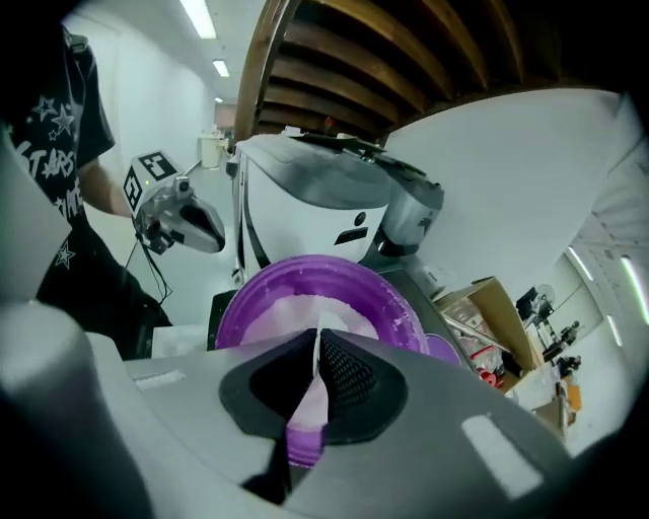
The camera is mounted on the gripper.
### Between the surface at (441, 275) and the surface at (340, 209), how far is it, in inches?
33.9 in.

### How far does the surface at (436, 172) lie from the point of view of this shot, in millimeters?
932 mm.

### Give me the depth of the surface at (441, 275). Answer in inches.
32.4 in.

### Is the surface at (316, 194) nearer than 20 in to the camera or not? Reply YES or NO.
YES.

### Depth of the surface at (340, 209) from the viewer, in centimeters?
40.2 cm.

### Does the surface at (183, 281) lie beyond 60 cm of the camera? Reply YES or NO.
YES.

